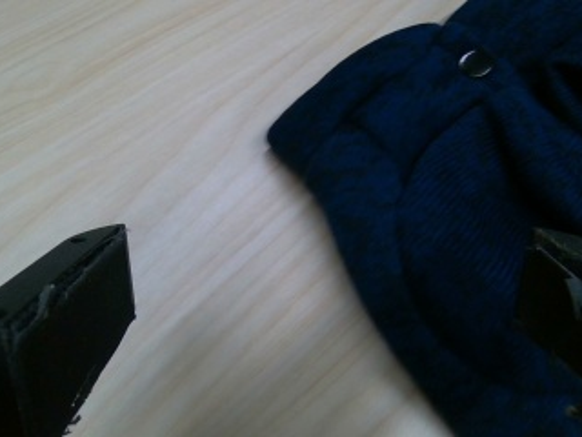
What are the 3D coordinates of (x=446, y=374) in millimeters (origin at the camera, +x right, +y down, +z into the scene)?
(48, 49, 123)

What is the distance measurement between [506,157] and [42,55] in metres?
0.184

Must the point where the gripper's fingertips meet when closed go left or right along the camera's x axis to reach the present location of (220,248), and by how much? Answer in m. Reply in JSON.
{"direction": "left", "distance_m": 0.033}

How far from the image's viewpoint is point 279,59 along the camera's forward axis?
172 millimetres

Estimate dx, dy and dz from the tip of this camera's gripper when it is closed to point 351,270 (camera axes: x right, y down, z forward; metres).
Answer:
(0.012, 0.010, 0.021)

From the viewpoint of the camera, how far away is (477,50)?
5.94 inches

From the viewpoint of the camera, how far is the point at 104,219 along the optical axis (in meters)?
0.136

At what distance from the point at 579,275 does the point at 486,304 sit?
0.042m

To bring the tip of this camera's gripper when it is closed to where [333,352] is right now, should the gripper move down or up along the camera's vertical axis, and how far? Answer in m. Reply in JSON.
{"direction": "down", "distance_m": 0.036}

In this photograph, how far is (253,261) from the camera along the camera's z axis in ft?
0.446

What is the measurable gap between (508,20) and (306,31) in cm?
8.3

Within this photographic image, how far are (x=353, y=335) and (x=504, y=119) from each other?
0.093m

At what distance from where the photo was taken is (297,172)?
0.149 metres

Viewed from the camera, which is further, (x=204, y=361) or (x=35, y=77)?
(x=35, y=77)

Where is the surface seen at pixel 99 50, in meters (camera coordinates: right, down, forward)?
(-0.081, -0.071, 0.164)

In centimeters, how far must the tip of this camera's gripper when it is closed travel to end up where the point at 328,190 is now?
3.2

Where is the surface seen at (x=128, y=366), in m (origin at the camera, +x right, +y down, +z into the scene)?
(-0.050, 0.045, 0.119)

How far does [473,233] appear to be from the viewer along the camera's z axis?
0.118 meters

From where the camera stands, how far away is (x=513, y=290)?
110 mm

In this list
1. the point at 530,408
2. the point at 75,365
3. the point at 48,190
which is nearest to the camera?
the point at 75,365

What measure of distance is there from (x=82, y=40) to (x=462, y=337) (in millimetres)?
186

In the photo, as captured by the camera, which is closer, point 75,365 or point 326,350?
point 75,365

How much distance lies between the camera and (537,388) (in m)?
0.108

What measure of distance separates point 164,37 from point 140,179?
7.0 cm

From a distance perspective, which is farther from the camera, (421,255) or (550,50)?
(550,50)

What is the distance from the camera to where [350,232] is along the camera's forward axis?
0.135m

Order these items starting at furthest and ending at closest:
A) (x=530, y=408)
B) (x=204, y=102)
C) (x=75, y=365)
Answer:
(x=204, y=102) > (x=530, y=408) > (x=75, y=365)
